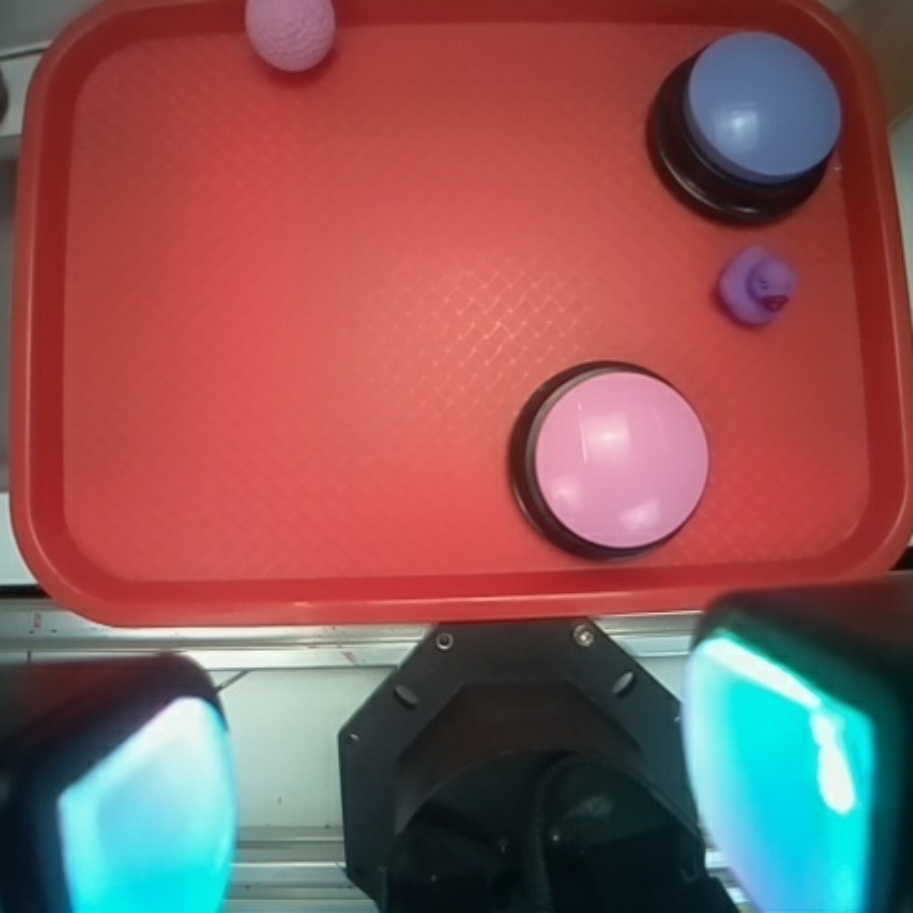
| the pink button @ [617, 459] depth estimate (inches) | 9.9 |
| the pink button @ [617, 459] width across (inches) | 2.8 |
